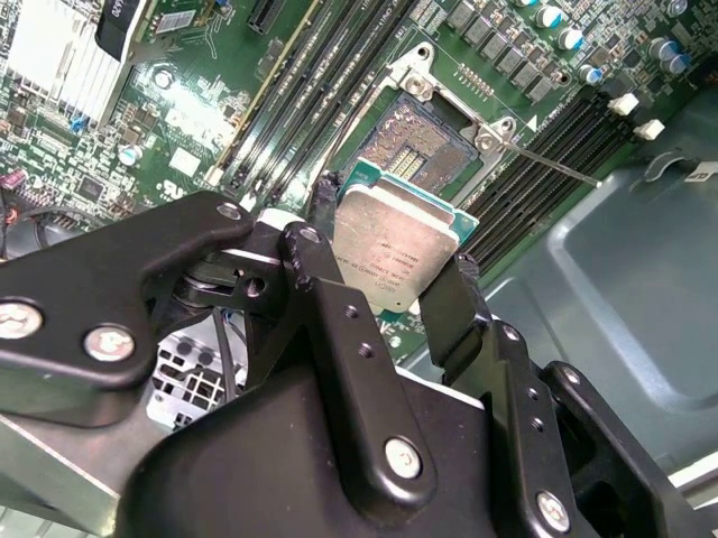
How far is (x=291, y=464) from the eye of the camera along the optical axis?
63 millimetres

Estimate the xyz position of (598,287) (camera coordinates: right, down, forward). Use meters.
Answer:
(0.114, 0.010, 0.210)

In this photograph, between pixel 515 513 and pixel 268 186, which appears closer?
pixel 515 513

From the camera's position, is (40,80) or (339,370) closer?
(339,370)

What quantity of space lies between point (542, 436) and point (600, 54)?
0.637 feet

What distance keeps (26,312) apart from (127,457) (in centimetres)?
2.4

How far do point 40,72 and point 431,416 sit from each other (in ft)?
0.76

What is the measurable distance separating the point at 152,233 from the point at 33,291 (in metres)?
0.03

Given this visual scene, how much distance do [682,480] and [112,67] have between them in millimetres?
273

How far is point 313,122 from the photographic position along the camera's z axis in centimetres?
22.1

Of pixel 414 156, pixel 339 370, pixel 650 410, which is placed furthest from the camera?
pixel 414 156

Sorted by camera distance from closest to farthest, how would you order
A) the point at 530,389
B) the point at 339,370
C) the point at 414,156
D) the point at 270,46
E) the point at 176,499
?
the point at 176,499, the point at 339,370, the point at 530,389, the point at 270,46, the point at 414,156

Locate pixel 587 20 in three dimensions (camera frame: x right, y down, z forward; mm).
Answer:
(104, -111, 198)

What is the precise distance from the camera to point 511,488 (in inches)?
2.86

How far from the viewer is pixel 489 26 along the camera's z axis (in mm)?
197

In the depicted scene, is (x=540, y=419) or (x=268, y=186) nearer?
(x=540, y=419)

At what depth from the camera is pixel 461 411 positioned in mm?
91

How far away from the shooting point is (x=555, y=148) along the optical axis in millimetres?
229

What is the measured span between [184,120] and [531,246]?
203 millimetres

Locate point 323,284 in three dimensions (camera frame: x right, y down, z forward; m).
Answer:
(-0.007, 0.004, 0.093)

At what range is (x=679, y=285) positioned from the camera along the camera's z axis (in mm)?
176

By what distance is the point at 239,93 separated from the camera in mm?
216

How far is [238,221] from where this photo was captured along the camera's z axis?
0.347 feet
